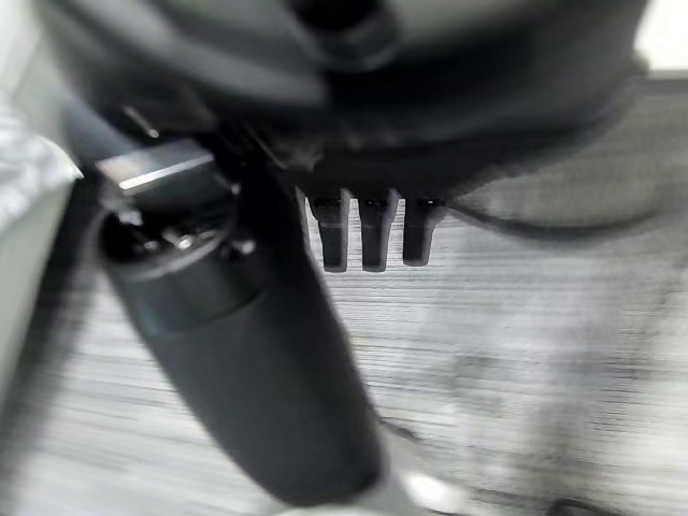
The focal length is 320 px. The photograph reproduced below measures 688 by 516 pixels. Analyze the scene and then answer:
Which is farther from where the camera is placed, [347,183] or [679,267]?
[679,267]

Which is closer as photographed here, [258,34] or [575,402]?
[258,34]

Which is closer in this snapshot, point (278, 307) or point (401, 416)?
point (278, 307)

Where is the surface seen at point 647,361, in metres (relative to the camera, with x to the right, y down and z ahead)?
(0.428, 0.130, 0.453)

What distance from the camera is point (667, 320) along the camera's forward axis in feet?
1.487

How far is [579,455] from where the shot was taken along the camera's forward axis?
1.494 feet

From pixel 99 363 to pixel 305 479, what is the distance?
3.114ft

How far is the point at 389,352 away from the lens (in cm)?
55.9

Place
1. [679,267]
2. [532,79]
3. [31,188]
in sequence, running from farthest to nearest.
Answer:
[31,188] → [679,267] → [532,79]

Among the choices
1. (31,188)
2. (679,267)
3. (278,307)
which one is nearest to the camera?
(278,307)

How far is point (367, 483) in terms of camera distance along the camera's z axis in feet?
0.269

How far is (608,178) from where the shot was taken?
50.1 cm

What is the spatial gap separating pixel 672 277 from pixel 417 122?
2.016 ft

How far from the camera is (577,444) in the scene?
460 mm

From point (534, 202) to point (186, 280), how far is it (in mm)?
597

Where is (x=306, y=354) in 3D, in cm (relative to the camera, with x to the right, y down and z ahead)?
(-0.7, 1.7, 6.6)

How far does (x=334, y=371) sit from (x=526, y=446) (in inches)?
21.39

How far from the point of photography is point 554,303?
50.1 cm

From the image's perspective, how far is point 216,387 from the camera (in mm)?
63

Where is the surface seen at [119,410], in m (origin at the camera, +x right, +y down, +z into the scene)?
(-0.511, 0.323, 0.743)

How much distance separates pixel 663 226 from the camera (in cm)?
46.9

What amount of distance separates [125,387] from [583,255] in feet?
3.135

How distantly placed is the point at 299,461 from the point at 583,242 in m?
0.575
